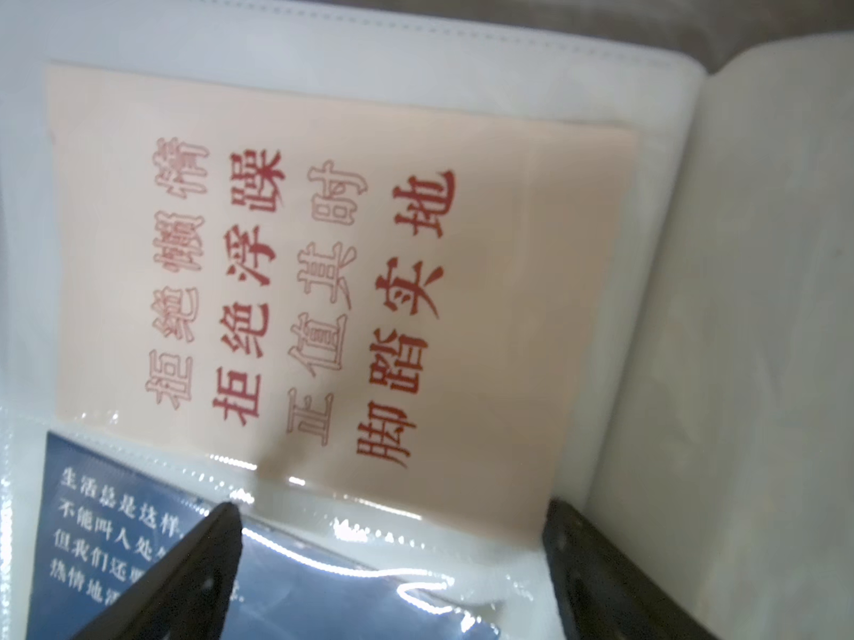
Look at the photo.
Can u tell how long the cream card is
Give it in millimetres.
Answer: about 135 mm
